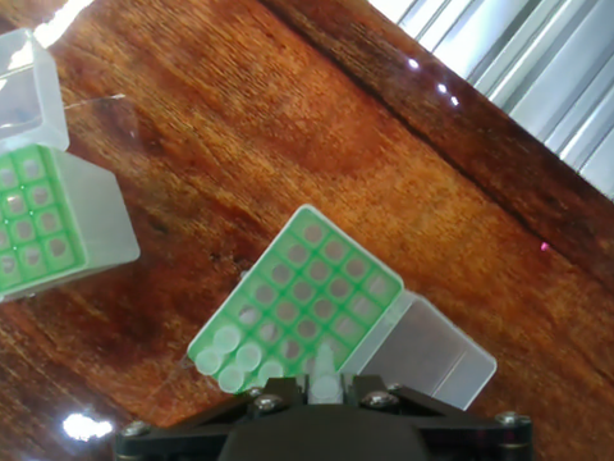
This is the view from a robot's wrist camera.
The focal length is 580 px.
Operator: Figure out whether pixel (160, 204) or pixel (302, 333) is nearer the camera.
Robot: Pixel (302, 333) is the nearer one.
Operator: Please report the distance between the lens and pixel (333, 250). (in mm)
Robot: I'd estimate 374 millimeters.
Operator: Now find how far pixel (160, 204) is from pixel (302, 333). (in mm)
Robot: My estimate is 209 millimeters.
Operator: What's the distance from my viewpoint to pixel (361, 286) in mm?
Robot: 373 millimeters from the camera.
